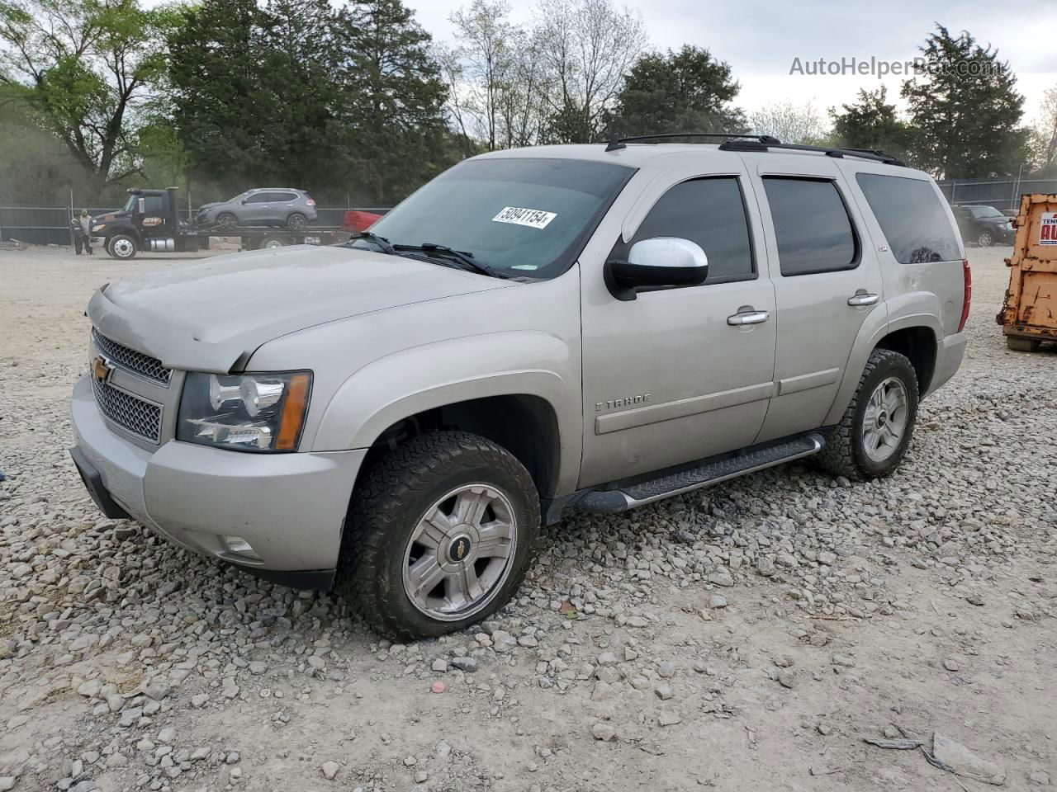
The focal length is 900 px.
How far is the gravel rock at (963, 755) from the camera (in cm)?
283.0
